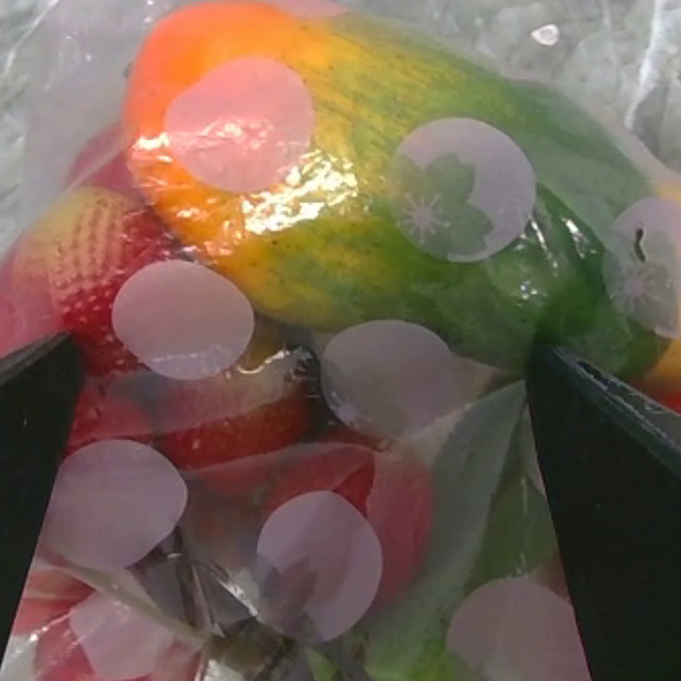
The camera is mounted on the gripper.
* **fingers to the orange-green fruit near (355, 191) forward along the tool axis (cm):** 2.4
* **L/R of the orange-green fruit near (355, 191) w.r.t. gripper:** right
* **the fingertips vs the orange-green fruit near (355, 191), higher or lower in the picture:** lower
